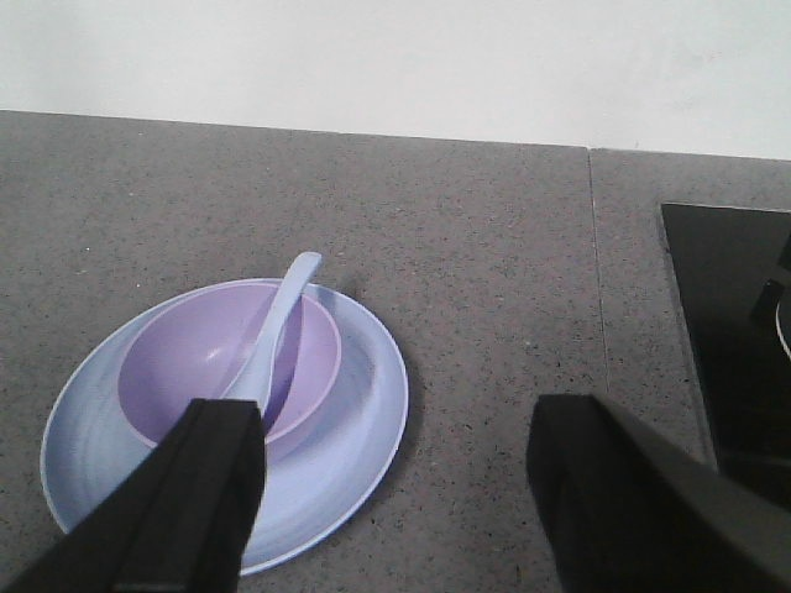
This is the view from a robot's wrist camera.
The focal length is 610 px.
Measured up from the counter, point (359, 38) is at 0.109 metres.
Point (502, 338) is 0.000 metres above the counter.
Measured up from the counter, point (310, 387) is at 0.017 metres.
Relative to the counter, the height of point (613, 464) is 0.258 metres.
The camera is 0.342 metres above the counter.
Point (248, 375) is 0.031 metres above the counter.
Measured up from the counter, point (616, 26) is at 0.128 metres.
